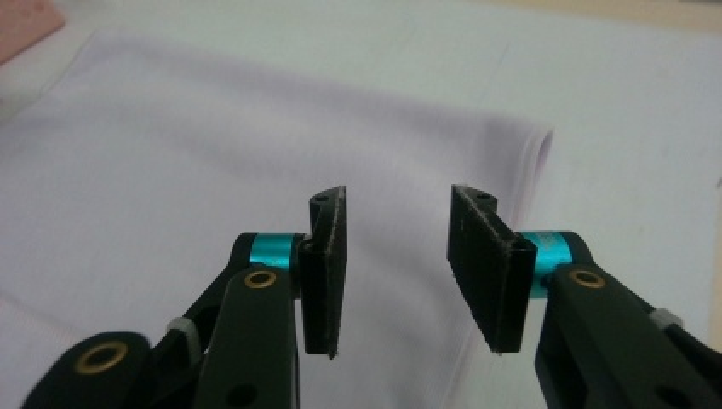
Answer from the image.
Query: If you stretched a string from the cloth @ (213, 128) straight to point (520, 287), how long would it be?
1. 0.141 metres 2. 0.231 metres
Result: 2.
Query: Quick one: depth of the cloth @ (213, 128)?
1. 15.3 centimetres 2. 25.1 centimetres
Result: 2.
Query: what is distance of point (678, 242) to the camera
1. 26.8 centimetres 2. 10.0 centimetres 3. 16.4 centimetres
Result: 3.
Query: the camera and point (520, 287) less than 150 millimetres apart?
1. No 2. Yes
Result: 2.
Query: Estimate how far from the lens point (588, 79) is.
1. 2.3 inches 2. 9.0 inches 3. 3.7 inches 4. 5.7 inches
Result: 2.
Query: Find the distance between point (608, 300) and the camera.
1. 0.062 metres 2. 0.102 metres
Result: 1.
